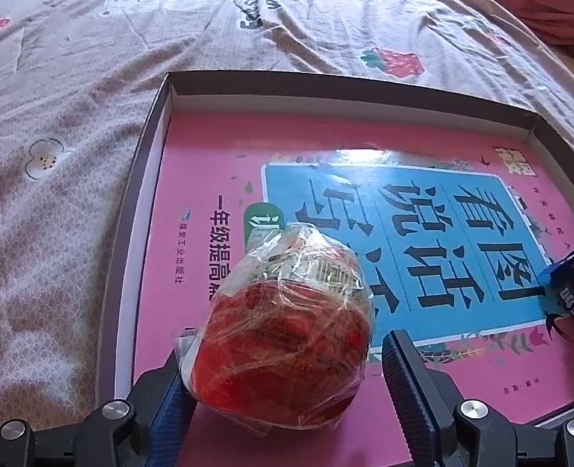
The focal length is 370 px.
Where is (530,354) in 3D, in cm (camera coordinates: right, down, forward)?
(11.8, 5.9, 14.7)

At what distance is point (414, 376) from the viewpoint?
3.49 inches

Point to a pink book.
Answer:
(197, 310)

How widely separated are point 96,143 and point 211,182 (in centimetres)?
8.1

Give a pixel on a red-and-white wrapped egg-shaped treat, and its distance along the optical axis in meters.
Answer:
(290, 334), 0.089 meters

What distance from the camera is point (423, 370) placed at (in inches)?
3.58

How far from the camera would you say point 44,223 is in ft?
0.528

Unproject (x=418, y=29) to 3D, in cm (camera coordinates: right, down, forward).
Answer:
(16.0, -25.3, 38.9)

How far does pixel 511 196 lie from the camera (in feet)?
0.727

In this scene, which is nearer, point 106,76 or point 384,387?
point 384,387

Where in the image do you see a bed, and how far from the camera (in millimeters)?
(4, 201), 162 millimeters

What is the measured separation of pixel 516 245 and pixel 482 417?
0.159m

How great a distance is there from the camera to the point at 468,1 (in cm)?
53.0

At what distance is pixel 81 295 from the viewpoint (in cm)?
14.4

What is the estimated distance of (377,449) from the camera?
11.8cm

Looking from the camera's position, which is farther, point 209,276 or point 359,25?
point 359,25

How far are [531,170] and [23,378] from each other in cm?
34.5

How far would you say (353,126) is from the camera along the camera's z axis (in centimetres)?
24.1

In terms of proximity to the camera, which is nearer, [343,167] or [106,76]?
[343,167]

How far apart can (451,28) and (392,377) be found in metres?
0.494

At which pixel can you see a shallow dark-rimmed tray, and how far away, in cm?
[131, 213], 14.8 cm
